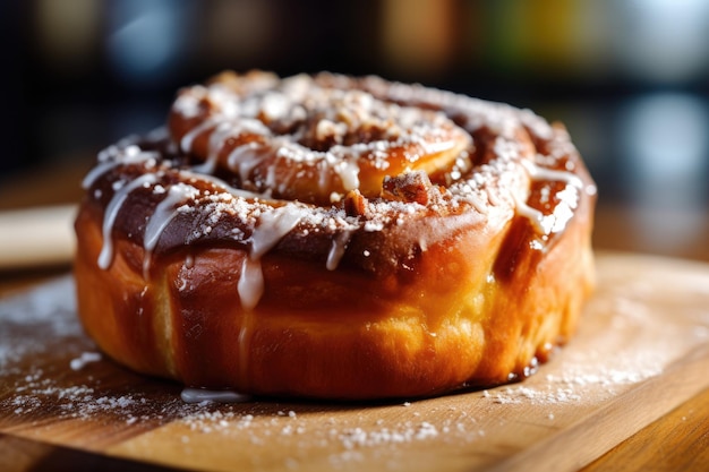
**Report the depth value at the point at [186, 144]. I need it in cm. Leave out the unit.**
33.0

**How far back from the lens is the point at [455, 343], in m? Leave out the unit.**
0.298

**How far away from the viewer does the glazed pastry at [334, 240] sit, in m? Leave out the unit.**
0.288

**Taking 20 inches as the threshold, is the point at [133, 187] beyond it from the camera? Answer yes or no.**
No.

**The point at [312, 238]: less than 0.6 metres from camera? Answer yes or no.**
Yes.

